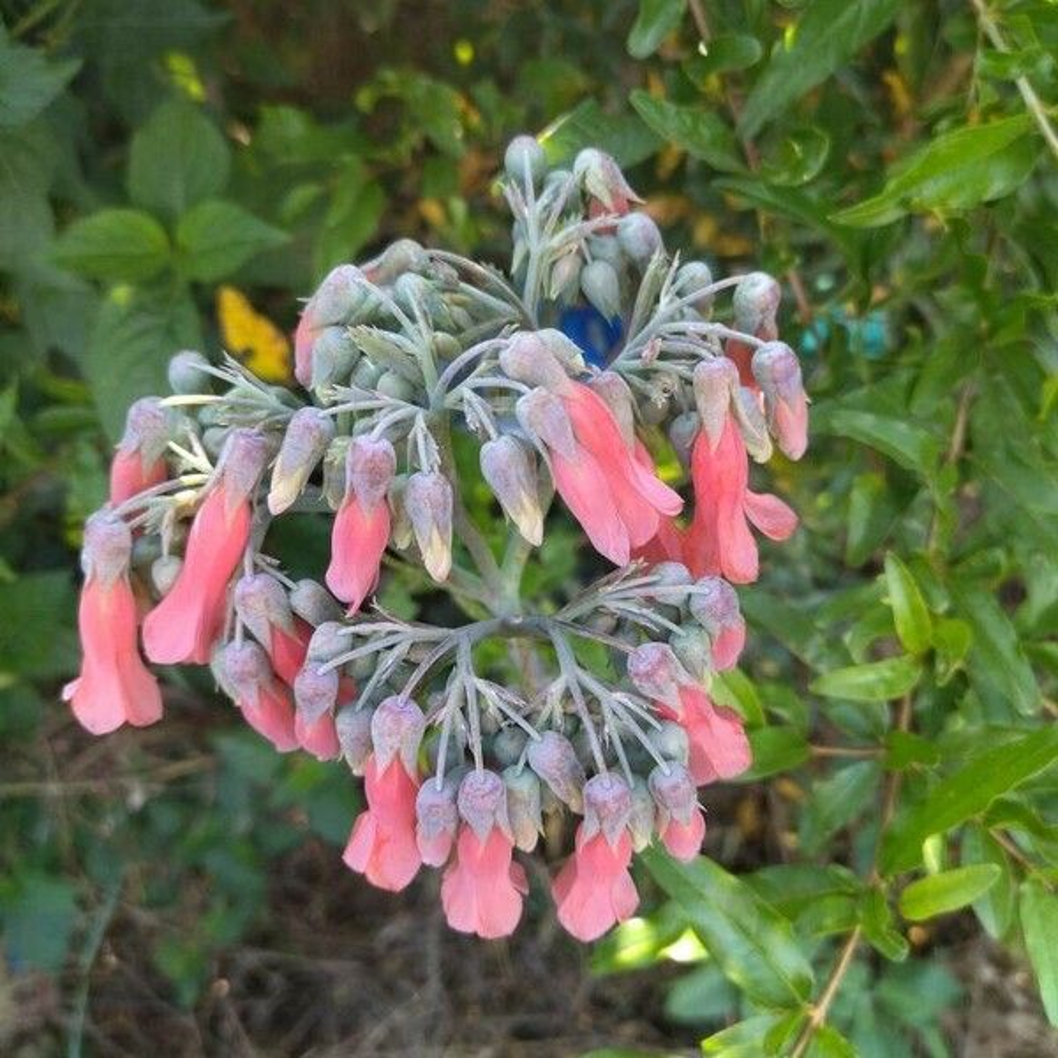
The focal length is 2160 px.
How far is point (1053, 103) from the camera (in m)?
0.32
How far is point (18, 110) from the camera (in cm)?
36.8
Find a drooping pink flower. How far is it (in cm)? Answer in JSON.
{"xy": [208, 559], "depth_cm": 28.0}
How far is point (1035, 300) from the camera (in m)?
0.33
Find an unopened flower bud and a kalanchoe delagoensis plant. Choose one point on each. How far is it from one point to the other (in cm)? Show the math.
Unopened flower bud: pixel (783, 395), depth ≈ 28.8 cm
Kalanchoe delagoensis plant: pixel (406, 505), depth ≈ 27.1 cm
Offset across the image ≈ 5.2 cm
Depth offset = 28.8 − 27.1 = 1.7 cm
Total distance = √(offset across the image² + depth offset²) = √(5.2² + 1.7²) = 5.5 cm
